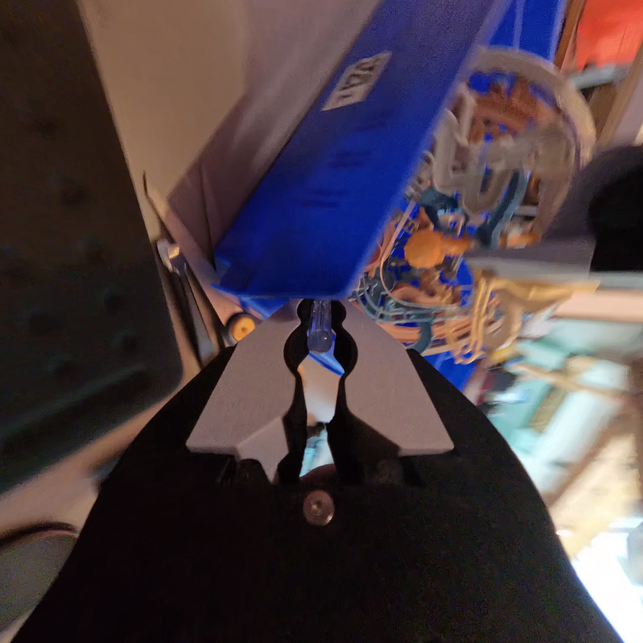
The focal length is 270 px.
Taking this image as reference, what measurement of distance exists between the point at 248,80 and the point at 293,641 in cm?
20.9

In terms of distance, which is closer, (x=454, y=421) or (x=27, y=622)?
(x=27, y=622)

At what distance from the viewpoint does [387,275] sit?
21.2cm

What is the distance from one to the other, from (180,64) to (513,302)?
0.222 meters

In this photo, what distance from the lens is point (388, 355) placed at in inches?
3.59

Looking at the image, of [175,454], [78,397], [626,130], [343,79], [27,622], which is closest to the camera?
[27,622]

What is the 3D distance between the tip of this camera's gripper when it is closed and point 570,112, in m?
0.175

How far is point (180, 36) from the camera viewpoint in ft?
0.392

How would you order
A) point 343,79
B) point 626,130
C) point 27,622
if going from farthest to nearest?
point 626,130
point 343,79
point 27,622

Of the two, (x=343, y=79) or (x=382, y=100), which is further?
(x=343, y=79)

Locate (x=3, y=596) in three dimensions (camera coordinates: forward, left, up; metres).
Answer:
(0.133, 0.157, -0.135)

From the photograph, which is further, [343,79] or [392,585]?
[343,79]

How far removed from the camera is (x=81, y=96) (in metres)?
0.092

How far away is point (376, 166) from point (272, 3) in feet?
0.405

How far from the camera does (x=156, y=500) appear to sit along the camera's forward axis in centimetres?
5.4

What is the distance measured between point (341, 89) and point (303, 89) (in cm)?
3.0

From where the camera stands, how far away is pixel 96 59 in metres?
0.103

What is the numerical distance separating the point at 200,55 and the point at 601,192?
19.0 centimetres

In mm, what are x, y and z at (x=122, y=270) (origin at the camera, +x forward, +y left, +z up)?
(116, 85, 22)

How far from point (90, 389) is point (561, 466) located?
6.893 metres

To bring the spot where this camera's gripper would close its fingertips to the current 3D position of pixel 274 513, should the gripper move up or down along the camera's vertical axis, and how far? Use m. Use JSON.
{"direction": "down", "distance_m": 0.049}

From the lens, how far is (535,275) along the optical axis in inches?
5.29

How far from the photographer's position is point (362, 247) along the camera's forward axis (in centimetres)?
9.0

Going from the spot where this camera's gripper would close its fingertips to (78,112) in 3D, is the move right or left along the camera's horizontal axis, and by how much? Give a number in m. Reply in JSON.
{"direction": "left", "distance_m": 0.084}

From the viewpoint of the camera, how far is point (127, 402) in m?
0.133

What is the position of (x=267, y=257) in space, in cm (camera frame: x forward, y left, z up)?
(12.1, 2.4, 2.9)

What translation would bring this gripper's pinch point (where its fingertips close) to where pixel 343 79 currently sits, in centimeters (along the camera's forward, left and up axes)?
(1.2, -1.3, 13.3)
